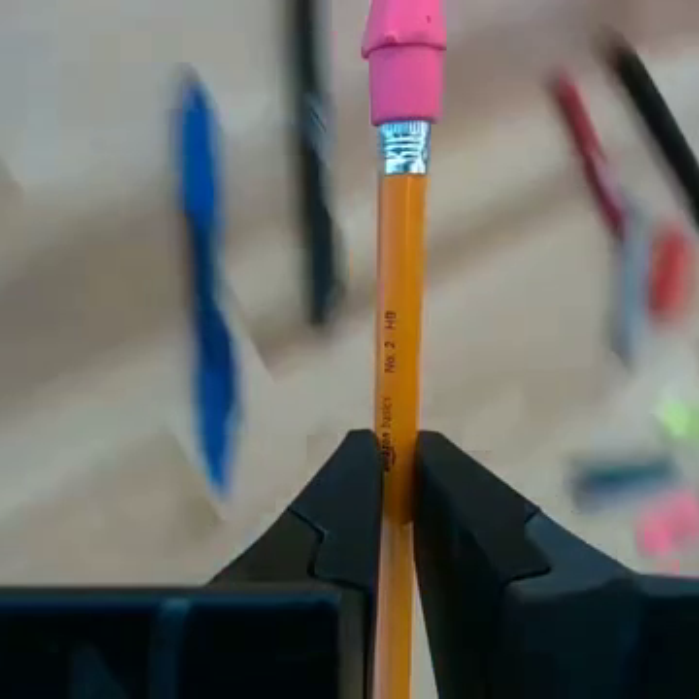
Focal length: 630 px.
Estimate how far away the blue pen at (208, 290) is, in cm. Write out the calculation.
Physical size ~ 14.7 cm
Edges: (193, 74), (224, 496)
Size in pixels = sqrt((224 - 193)**2 + (496 - 74)**2) = 423 px
Depth = focal length * physical size / size in pixels = 630 * 14.7 / 423 = 21.9 cm
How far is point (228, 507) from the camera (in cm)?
23.9
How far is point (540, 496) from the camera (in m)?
0.329
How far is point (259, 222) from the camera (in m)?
0.220
